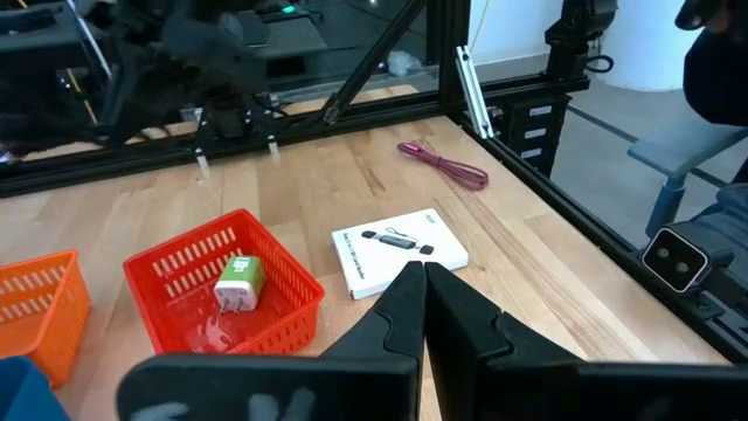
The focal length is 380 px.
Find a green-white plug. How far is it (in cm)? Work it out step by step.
Location: (240, 284)
Edges: (239, 255), (239, 311)
Span in the image = 311 - 255 = 56 px
Physical span ≈ 5.0 cm
Depth = focal length * physical span / span in the image = 380 * 5.0 / 56 = 33.9 cm
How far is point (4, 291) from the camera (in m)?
0.332
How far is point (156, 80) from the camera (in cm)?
28.6
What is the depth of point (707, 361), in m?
0.279
